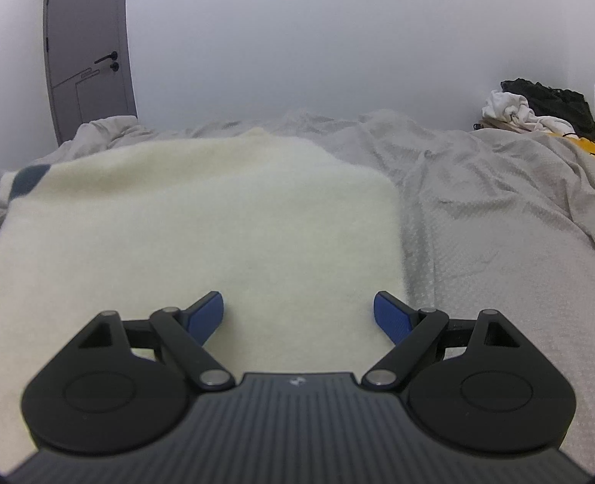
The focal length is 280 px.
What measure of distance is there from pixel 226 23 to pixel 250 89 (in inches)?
12.11

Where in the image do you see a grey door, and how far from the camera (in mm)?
(88, 67), 1029 mm

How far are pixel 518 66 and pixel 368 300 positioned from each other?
1.197 metres

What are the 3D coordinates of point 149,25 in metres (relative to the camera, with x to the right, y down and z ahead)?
(-0.671, -0.960, 0.884)

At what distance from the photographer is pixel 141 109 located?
3.759 ft

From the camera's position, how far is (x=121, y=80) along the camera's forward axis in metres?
1.063

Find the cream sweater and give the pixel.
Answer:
(203,228)

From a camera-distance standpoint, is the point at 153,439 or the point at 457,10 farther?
the point at 457,10

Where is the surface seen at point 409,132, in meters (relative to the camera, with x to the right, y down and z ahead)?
(0.226, -0.218, 0.520)

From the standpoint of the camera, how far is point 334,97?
0.980 metres

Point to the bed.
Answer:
[486,221]

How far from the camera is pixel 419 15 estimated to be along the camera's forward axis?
71.6cm

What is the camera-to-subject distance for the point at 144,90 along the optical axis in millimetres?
1084

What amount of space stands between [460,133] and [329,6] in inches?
27.59

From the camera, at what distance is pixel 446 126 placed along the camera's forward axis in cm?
93.2

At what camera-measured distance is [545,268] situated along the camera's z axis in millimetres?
202

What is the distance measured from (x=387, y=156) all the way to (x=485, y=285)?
0.899 feet

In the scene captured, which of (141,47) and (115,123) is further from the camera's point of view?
(141,47)

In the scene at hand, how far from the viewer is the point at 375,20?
30.33 inches

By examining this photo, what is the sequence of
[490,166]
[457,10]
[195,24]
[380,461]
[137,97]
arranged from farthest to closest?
[137,97], [195,24], [457,10], [490,166], [380,461]
